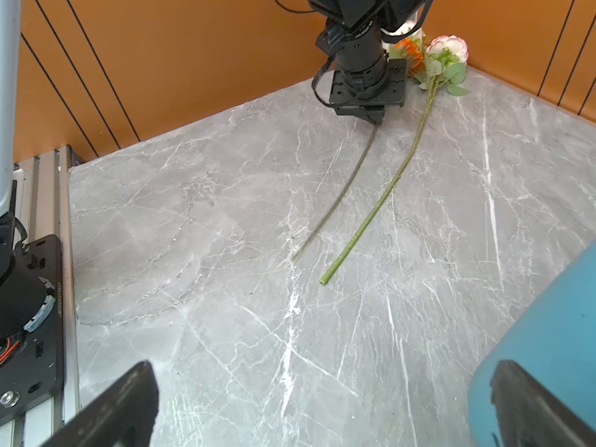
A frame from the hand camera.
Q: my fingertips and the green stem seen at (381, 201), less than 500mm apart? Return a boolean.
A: true
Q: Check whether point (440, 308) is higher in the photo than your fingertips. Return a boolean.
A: true
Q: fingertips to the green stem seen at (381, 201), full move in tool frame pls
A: right by 77mm, then down by 125mm, then forward by 312mm
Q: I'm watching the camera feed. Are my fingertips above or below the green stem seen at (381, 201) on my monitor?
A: below
